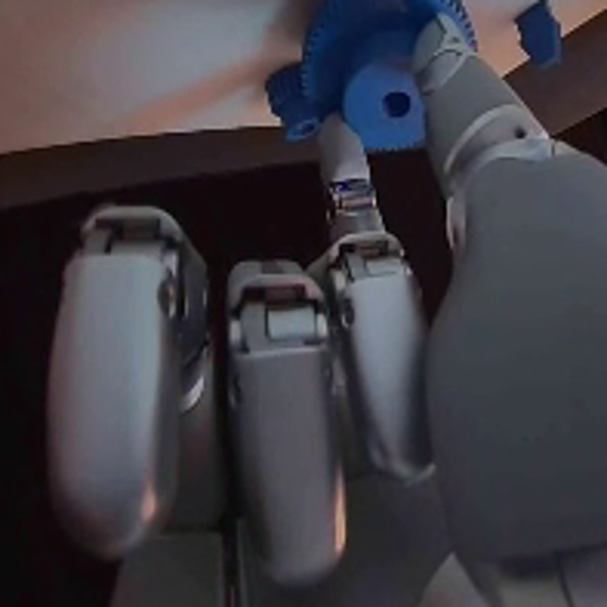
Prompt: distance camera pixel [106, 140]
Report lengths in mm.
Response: about 179 mm

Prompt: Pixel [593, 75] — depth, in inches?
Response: about 11.7 in

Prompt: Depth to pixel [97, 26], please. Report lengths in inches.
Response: about 4.1 in

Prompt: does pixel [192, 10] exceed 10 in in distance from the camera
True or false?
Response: false

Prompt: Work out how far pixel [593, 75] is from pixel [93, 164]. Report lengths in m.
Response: about 0.403 m

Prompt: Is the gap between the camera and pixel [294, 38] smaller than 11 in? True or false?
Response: true

